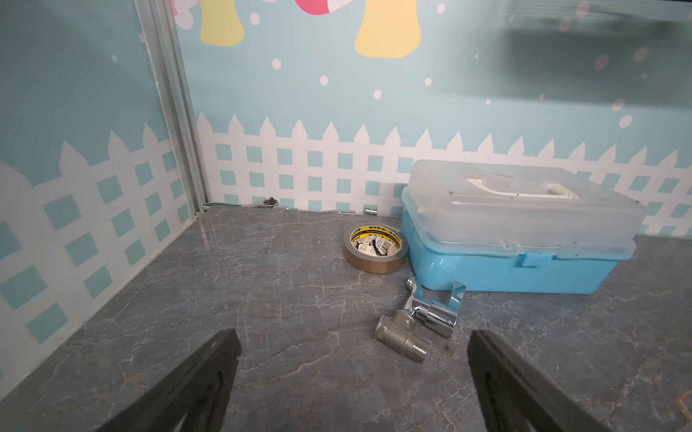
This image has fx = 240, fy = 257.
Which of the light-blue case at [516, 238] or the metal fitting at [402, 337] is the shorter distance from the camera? The metal fitting
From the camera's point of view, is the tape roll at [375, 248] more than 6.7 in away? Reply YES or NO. YES
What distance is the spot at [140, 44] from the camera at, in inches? 14.2 in
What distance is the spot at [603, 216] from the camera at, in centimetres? 27.7 cm
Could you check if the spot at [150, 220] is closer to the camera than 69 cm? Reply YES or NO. YES
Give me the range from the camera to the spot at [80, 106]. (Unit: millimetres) 286 mm
